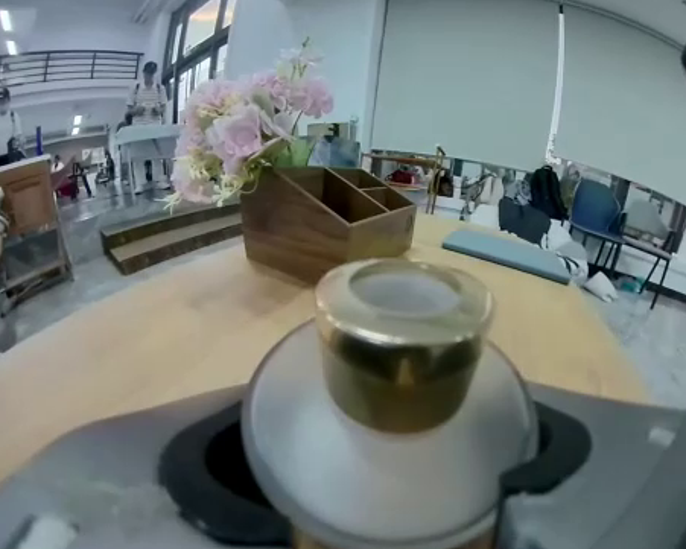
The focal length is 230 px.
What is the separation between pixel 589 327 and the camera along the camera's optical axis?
160 mm

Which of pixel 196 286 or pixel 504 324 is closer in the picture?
pixel 504 324

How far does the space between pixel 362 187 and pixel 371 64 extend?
2.261 metres

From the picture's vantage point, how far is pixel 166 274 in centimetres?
24.1

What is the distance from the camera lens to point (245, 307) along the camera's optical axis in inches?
7.88

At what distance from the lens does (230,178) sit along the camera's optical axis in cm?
17.2

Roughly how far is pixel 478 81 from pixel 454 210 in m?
1.201

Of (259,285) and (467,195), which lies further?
(467,195)

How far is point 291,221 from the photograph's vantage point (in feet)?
0.720

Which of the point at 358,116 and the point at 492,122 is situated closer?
the point at 492,122

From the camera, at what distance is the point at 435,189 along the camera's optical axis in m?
1.769

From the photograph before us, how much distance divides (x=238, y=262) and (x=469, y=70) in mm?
2383

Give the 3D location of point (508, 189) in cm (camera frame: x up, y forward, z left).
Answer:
(69.7, 150.4, -133.4)

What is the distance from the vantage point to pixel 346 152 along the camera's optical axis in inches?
71.31

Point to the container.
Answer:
(402, 367)

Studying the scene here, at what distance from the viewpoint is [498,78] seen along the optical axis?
1287mm

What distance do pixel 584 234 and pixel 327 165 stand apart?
1.995m

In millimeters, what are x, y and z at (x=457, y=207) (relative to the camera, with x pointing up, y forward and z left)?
(582, 1781, -978)
